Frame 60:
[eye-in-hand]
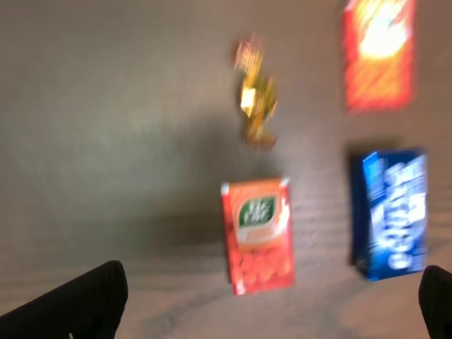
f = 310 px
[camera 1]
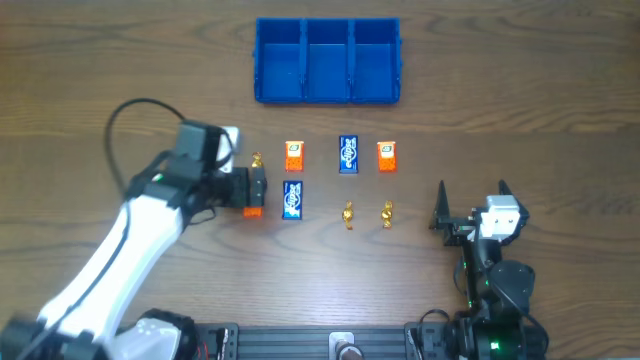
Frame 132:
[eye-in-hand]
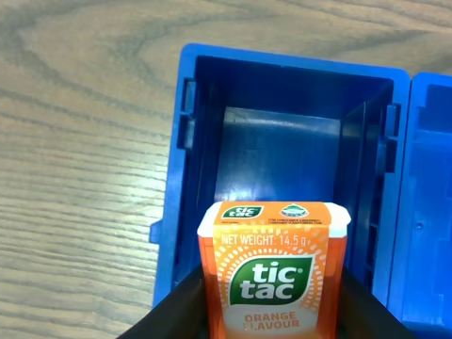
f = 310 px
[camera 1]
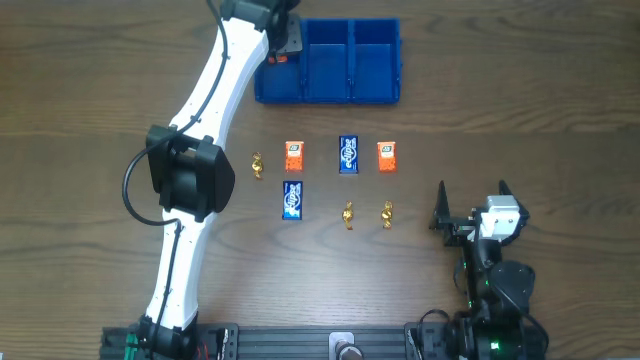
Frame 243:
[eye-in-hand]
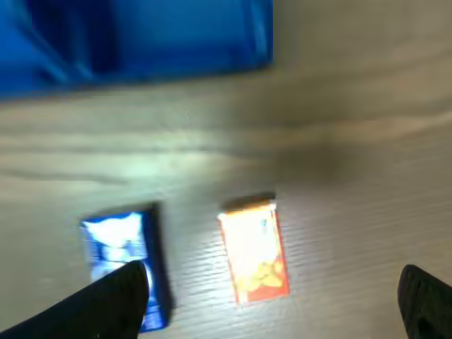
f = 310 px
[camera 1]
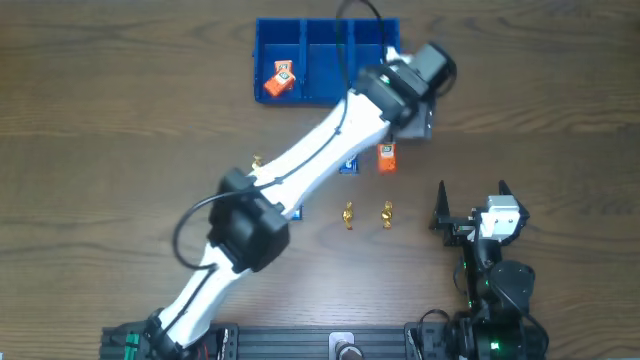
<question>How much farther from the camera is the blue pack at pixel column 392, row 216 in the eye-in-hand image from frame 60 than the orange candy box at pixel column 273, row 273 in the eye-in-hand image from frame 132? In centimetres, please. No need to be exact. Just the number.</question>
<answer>11</answer>
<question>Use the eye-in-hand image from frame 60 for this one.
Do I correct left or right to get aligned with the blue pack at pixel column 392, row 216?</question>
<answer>right</answer>
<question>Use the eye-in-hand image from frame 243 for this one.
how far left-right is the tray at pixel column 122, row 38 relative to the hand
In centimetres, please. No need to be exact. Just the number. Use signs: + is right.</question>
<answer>-10</answer>
